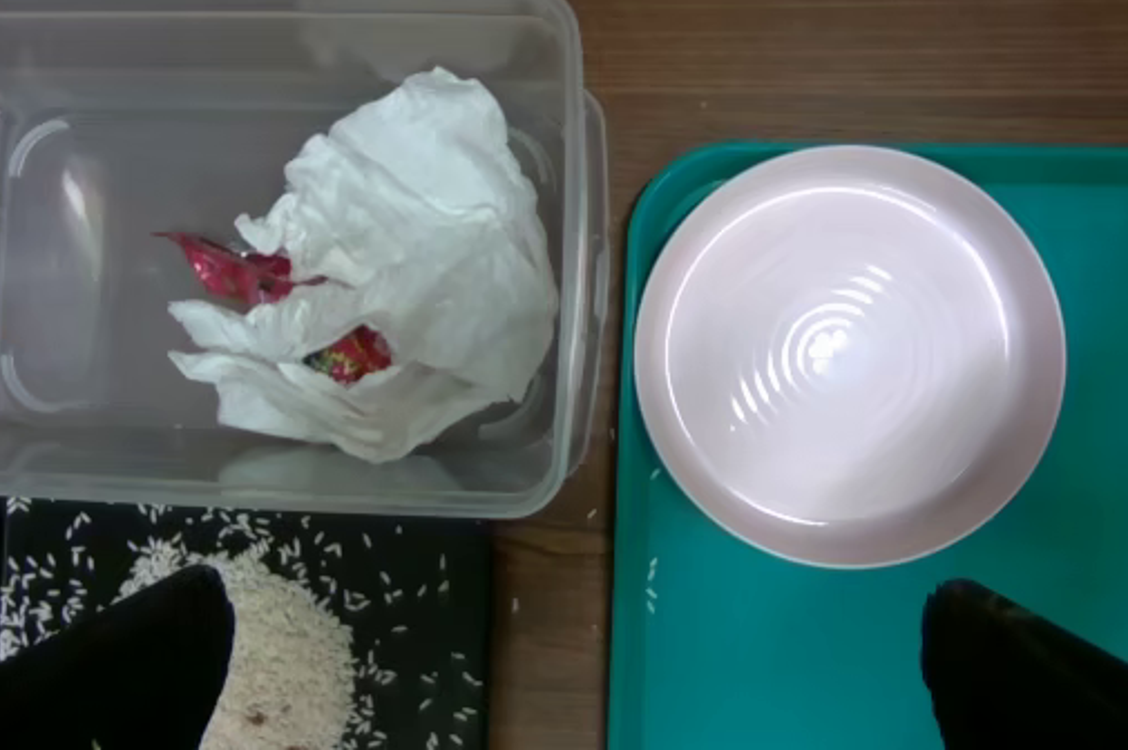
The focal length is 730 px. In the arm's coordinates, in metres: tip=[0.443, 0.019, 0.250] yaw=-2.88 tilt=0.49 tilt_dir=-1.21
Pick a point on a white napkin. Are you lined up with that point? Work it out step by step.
White napkin: at (403, 217)
Spot straight below the gripper: (606, 439)
Error right in the picture: about -0.091 m
Error up in the picture: about 0.100 m
Picture right, in the arm's axes = (cos(yaw), sin(yaw)) = (cos(-2.88), sin(-2.88)) = (-0.966, -0.259)
Picture up, in the arm's axes = (-sin(yaw), cos(yaw)) = (0.259, -0.966)
Move = error right * picture right + error up * picture up = -0.091 * (-0.966, -0.259) + 0.100 * (0.259, -0.966) = (0.114, -0.073) m
Goal = tip + move = (0.443, 0.019) + (0.114, -0.073) = (0.557, -0.054) m
Distance to move = sqrt(0.114^2 + (-0.073)^2) = 0.135 m
Lined up (within 0.02 m)? 0.135 >= 0.02, so no
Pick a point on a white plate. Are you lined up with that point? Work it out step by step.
White plate: at (849, 344)
Spot straight below the gripper: (606, 439)
Error right in the picture: about 0.111 m
Error up in the picture: about 0.046 m
Picture right, in the arm's axes = (cos(yaw), sin(yaw)) = (cos(-2.88), sin(-2.88)) = (-0.966, -0.259)
Picture up, in the arm's axes = (-sin(yaw), cos(yaw)) = (0.259, -0.966)
Move = error right * picture right + error up * picture up = 0.111 * (-0.966, -0.259) + 0.046 * (0.259, -0.966) = (-0.095, -0.073) m
Goal = tip + move = (0.443, 0.019) + (-0.095, -0.073) = (0.348, -0.054) m
Distance to move = sqrt((-0.095)^2 + (-0.073)^2) = 0.120 m
Lined up (within 0.02 m)? 0.120 >= 0.02, so no
